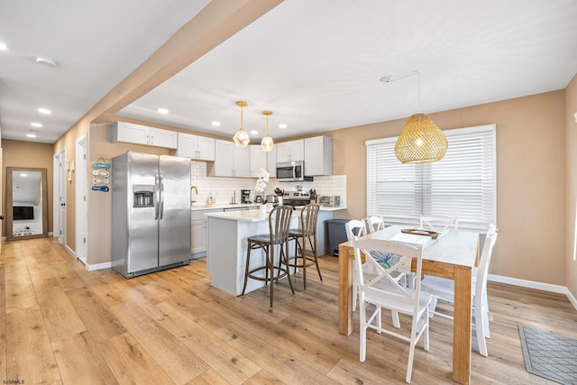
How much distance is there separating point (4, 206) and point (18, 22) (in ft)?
22.1

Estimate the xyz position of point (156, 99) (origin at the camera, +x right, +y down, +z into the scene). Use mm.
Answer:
(-1798, -1264, 3541)

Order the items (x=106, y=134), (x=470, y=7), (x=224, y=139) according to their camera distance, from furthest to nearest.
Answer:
(x=224, y=139), (x=106, y=134), (x=470, y=7)

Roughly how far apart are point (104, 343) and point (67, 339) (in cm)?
37

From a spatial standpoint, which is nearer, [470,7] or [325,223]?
[470,7]

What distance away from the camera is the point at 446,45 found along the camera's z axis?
2.22 meters

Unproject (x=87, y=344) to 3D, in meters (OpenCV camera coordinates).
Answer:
(-1.63, 1.24, 2.11)

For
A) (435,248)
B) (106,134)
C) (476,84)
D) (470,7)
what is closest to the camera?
(470,7)

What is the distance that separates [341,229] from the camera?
4730mm

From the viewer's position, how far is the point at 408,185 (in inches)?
172

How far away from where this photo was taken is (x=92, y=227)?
13.3ft

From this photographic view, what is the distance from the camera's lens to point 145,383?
1.69m

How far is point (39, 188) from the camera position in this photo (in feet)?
22.2

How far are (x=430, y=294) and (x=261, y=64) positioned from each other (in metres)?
2.52

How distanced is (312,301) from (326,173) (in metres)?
2.79

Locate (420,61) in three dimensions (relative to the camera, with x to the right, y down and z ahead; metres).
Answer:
(1.26, -1.25, 2.49)

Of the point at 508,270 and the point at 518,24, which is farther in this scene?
the point at 508,270

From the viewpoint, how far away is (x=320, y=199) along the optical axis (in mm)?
5297

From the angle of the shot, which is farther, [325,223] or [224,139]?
[224,139]

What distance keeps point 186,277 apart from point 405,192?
371cm

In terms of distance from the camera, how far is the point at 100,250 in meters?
4.12

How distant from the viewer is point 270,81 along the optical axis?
294 centimetres

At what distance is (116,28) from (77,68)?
1057 mm
